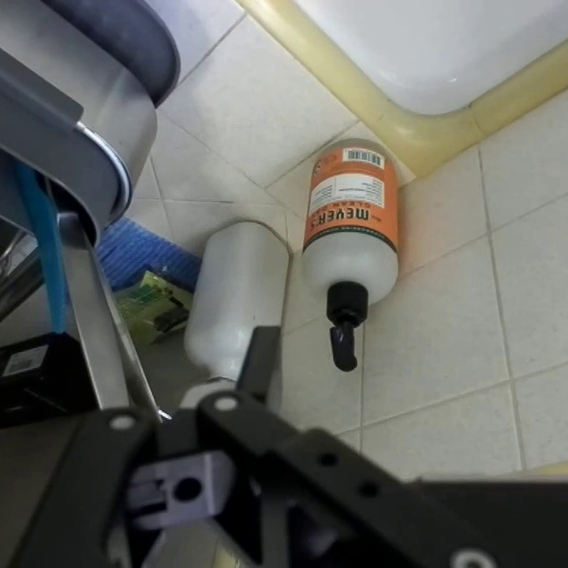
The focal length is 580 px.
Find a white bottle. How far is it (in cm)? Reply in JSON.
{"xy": [349, 239], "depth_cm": 37.7}
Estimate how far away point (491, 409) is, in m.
0.317
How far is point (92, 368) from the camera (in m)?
0.307
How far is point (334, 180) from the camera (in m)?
0.411
